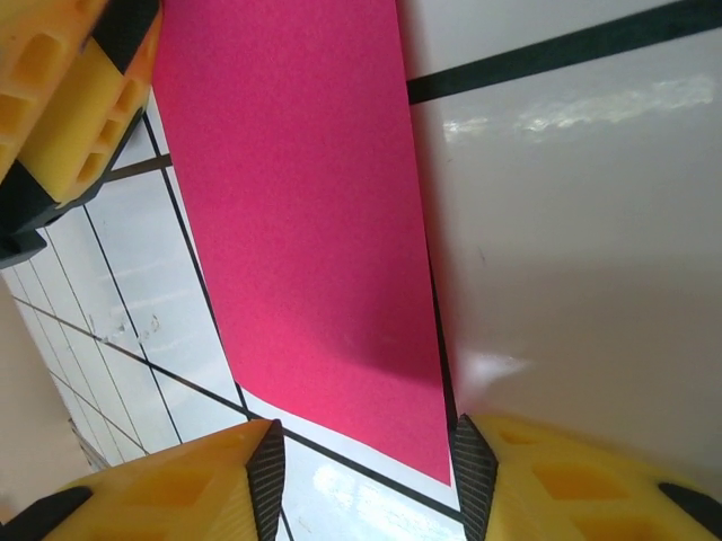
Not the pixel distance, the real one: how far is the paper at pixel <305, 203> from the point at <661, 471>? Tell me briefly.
About 8.7 centimeters apart.

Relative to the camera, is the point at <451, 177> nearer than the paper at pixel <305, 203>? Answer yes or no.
yes

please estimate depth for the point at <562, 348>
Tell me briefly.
About 7.6 centimeters.

